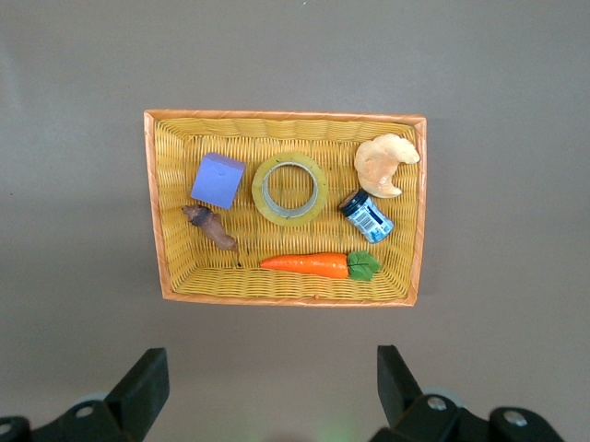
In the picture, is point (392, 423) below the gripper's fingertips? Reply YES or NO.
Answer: YES.
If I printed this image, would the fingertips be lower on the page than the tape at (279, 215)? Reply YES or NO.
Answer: YES.
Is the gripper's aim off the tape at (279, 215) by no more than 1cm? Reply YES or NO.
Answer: NO
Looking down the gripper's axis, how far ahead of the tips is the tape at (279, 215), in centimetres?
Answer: 37.7cm in the pointing direction.
